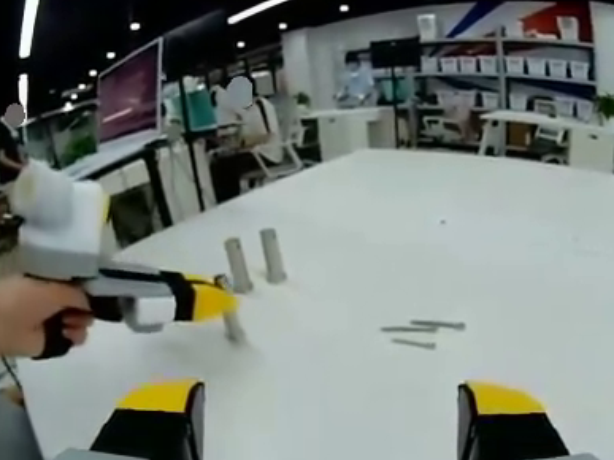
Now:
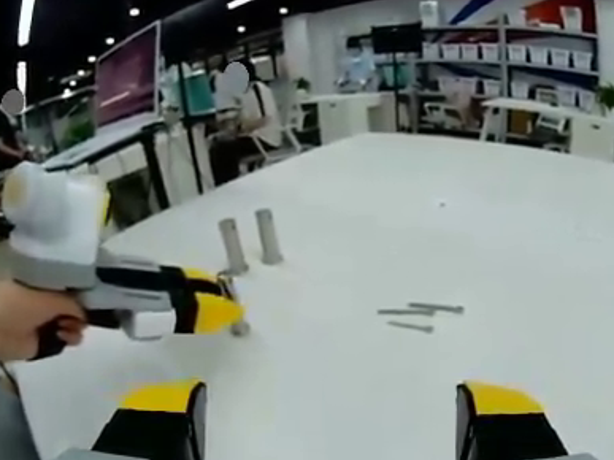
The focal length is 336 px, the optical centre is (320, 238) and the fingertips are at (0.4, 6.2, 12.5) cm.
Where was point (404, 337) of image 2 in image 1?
[406, 353]
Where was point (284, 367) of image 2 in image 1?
[287, 381]
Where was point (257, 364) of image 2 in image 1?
[258, 376]
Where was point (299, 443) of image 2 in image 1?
[301, 453]
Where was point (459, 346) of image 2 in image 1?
[461, 359]
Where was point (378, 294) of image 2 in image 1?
[379, 310]
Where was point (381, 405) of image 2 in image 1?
[384, 418]
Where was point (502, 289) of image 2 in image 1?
[501, 304]
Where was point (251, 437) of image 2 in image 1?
[253, 446]
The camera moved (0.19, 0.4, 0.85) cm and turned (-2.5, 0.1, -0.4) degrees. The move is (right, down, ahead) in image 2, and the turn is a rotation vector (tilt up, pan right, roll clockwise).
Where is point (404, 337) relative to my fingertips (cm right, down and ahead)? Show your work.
In image 1: (406, 353)
Lens distortion: small
Without the rotation = (406, 353) rotated by (2.5, -0.1, 0.4) degrees = (403, 337)
Shift in x = 403 − 404 = -1 px, too small to triangulate
Depth ≈ 26.6 cm
Right of the camera ≈ 6.9 cm
Down from the camera ≈ 8.2 cm
From the fingertips = (right, down, depth) − fingertips = (6.9, 8.2, 26.6) − (0.4, 6.2, 12.5) = (6.5, 2.0, 14.1) cm
Would closing now pinch that exact spot? no
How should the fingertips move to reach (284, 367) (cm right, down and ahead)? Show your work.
In image 1: (287, 381)
Lens distortion: small
Without the rotation = (287, 381) rotated by (2.5, -0.1, 0.4) degrees = (286, 364)
Shift in y = 364 − 367 = -3 px, too small to triangulate
Depth ≈ 25.0 cm
Right of the camera ≈ -2.9 cm
Down from the camera ≈ 10.1 cm
From the fingertips = (right, down, depth) − fingertips = (-2.9, 10.1, 25.0) − (0.4, 6.2, 12.5) = (-3.3, 3.9, 12.5) cm
Would closing now pinch that exact spot? no
